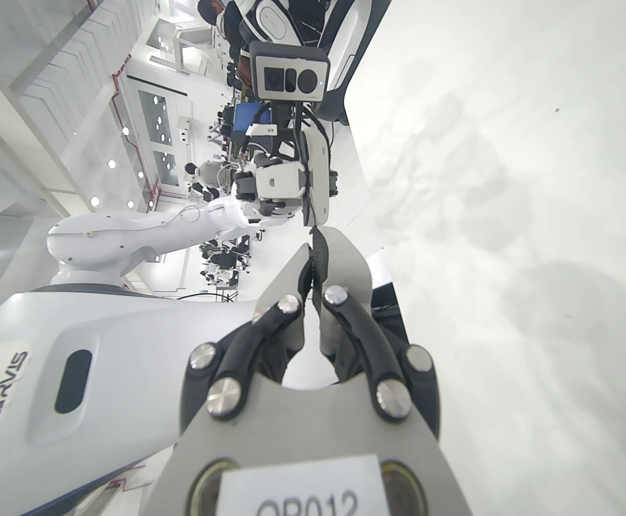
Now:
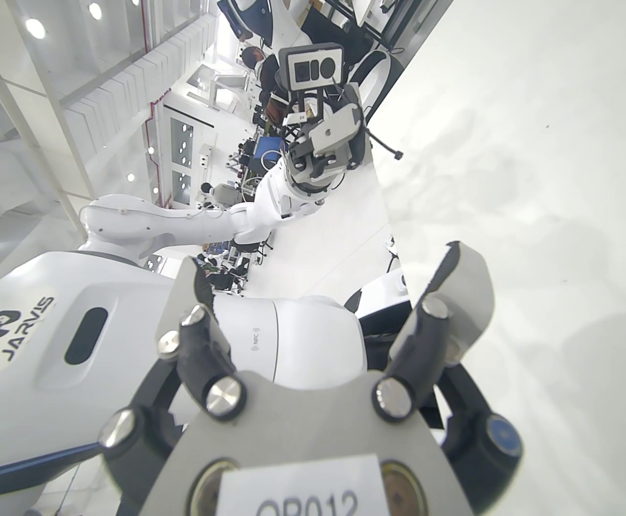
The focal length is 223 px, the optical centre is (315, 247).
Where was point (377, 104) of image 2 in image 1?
[360, 54]
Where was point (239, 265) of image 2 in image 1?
[240, 243]
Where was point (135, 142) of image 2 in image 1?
[107, 124]
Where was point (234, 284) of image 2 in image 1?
[237, 262]
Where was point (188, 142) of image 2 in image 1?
[163, 116]
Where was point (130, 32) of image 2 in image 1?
out of view
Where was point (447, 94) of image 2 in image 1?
[433, 59]
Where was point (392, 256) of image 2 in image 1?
hidden
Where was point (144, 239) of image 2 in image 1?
[120, 258]
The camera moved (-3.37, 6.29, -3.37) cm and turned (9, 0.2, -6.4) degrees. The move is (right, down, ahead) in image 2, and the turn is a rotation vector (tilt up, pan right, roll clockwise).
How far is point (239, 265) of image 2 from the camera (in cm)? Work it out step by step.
Same point in image 1: (240, 243)
Lens distortion: small
Corrected for the turn = (240, 243) rotated by (-9, -0.2, 6.4) degrees = (238, 270)
Shift in y = 270 - 265 = 5 px, too small to triangulate
Depth by eye ~ 510.2 cm
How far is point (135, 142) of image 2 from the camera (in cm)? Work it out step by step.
Same point in image 1: (107, 124)
Lens distortion: too large to triangulate
Depth by eye ~ 501.5 cm
